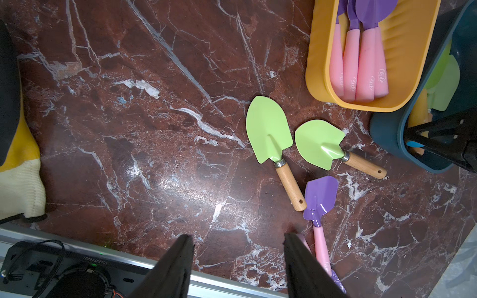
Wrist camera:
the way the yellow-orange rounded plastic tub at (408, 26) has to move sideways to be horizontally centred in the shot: left.
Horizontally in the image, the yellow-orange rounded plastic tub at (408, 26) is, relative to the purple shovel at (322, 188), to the right.
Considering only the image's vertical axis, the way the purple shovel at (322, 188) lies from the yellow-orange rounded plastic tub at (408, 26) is down.
